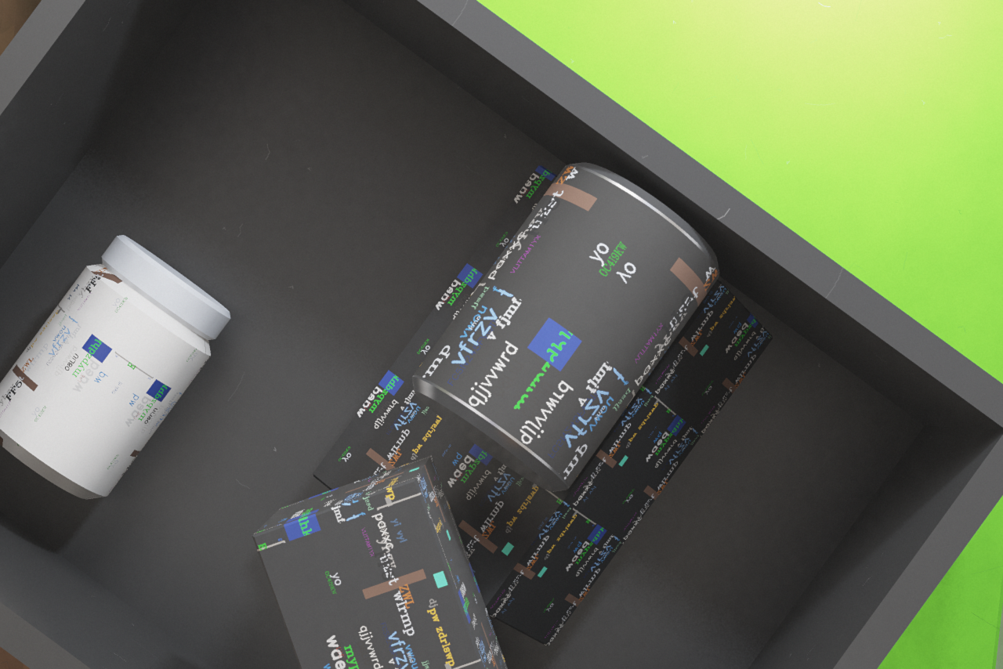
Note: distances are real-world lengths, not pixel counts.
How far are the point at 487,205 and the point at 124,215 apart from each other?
0.531ft

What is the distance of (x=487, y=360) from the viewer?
0.868 m

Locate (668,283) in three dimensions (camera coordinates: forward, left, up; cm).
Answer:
(87.9, -6.3, 1.9)

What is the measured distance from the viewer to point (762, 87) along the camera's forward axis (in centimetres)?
104.6

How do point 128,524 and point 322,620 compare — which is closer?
point 322,620

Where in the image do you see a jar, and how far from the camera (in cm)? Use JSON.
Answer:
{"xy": [106, 369], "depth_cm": 97.3}

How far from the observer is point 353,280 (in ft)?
3.412

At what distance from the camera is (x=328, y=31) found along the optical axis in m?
1.043

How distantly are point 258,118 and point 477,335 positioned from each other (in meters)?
0.217

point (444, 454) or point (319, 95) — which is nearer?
point (444, 454)

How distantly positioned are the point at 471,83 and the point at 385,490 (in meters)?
0.227

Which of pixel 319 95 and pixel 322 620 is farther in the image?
pixel 319 95

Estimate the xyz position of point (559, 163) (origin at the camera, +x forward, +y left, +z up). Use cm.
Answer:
(104.2, -2.6, 7.6)

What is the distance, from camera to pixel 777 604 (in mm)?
1036

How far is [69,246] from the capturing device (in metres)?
1.040

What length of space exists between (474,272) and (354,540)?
169 mm

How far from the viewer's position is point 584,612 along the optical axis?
1.036m

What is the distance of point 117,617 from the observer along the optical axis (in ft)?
3.256
